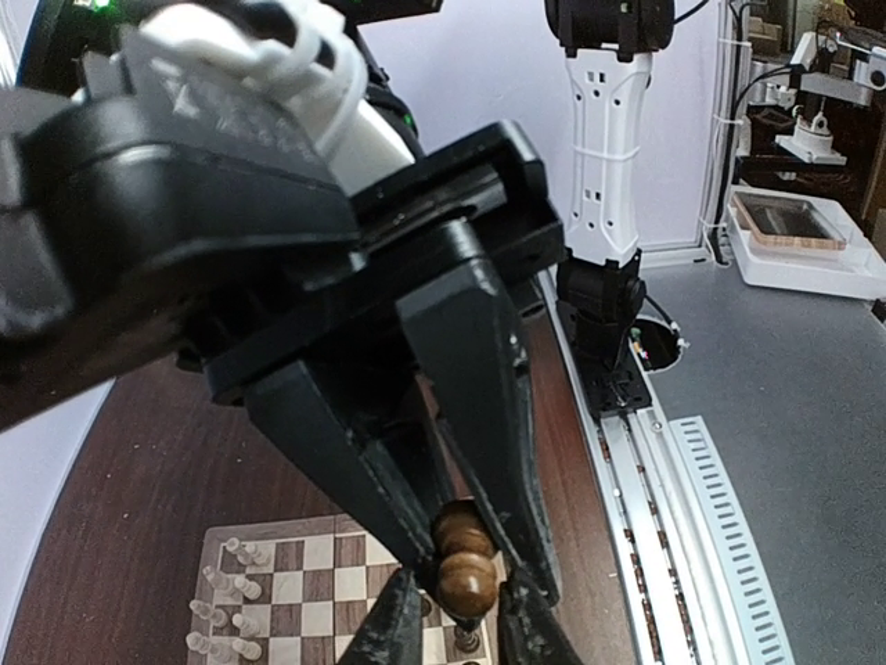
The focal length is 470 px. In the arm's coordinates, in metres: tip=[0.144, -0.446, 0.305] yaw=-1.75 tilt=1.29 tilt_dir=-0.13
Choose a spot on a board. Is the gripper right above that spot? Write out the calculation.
Board: at (324, 574)
Spot straight below the gripper: (461, 587)
Offset right in the picture ≈ -0.161 m
Offset up in the picture ≈ 0.107 m
Picture right, in the arm's axes = (cos(yaw), sin(yaw)) = (cos(-1.75), sin(-1.75)) = (-0.178, -0.984)
Picture up, in the arm's axes = (-sin(yaw), cos(yaw)) = (0.984, -0.178)
Move = offset right * picture right + offset up * picture up = -0.161 * (-0.178, -0.984) + 0.107 * (0.984, -0.178) = (0.134, 0.139) m
Target = tip + move = (0.144, -0.446) + (0.134, 0.139) = (0.278, -0.307) m
Length of the move = sqrt(0.134^2 + 0.139^2) = 0.193 m
Lined up (within 0.02 m)? 0.193 >= 0.02, so no
